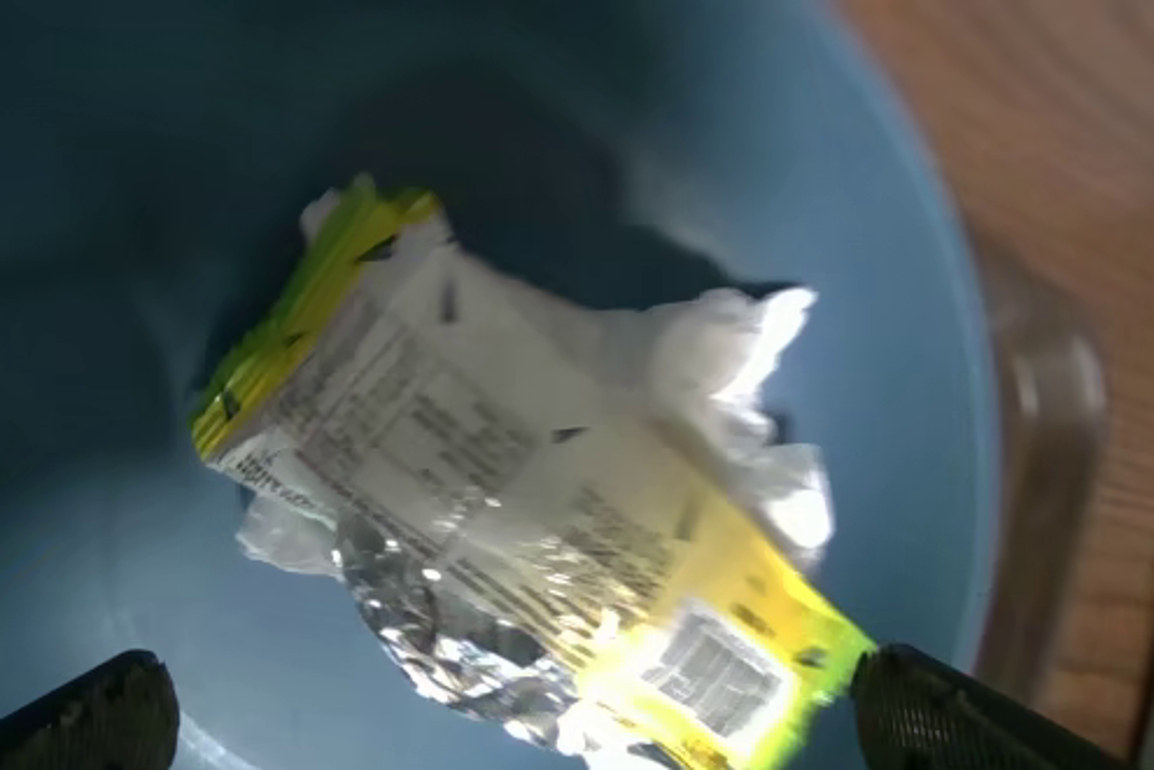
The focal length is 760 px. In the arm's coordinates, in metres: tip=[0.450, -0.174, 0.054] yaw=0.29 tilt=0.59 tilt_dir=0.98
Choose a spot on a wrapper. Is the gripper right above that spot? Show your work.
Wrapper: at (500, 451)
Going straight down, the gripper lands at: (432, 627)
Error right in the image ≈ 0.009 m
Error up in the image ≈ 0.028 m
Image right, in the arm's axes = (cos(yaw), sin(yaw)) = (cos(0.29), sin(0.29)) = (0.958, 0.286)
Image up, in the arm's axes = (-sin(yaw), cos(yaw)) = (-0.286, 0.958)
Move = error right × image right + error up × image up = 0.009 × (0.958, 0.286) + 0.028 × (-0.286, 0.958) = (0.001, 0.029) m
Goal = tip + move = (0.450, -0.174) + (0.001, 0.029) = (0.451, -0.145) m
Length of the move = √(0.001² + 0.029²) = 0.029 m
Lined up (within 0.02 m)? 0.029 ≥ 0.02, so no
